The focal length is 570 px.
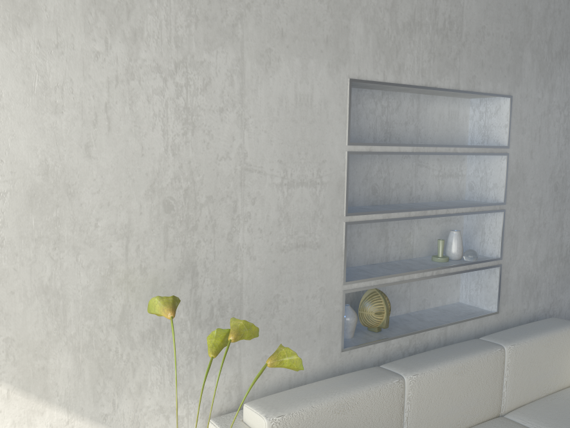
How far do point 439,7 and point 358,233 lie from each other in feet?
3.08

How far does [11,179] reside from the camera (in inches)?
56.0

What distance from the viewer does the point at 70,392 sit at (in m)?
1.56

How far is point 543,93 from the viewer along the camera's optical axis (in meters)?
2.62

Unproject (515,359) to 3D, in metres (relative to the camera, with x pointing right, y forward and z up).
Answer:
(0.94, 2.31, -0.59)

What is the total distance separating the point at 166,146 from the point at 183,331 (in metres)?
0.56

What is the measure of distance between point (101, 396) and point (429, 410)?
1133 millimetres

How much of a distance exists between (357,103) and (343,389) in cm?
111

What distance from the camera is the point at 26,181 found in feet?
4.73

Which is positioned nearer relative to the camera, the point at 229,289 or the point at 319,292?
the point at 229,289

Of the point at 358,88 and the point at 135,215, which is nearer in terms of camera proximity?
the point at 135,215

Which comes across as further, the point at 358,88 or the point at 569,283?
the point at 569,283

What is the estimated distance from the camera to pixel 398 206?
2383 mm

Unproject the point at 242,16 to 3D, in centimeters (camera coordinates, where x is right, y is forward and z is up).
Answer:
(-13, 172, 60)

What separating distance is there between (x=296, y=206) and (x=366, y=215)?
0.32 meters

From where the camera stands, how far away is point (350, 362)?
213cm

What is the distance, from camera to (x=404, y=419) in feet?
6.53

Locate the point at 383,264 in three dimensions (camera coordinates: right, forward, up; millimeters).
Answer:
(419, 2415, -216)

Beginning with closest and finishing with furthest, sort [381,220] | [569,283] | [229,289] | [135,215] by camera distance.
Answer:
[135,215], [229,289], [381,220], [569,283]

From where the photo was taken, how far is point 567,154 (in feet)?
9.14

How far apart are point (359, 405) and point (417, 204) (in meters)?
0.97

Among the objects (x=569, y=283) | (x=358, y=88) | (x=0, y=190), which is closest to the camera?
(x=0, y=190)

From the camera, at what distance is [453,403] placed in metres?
2.11
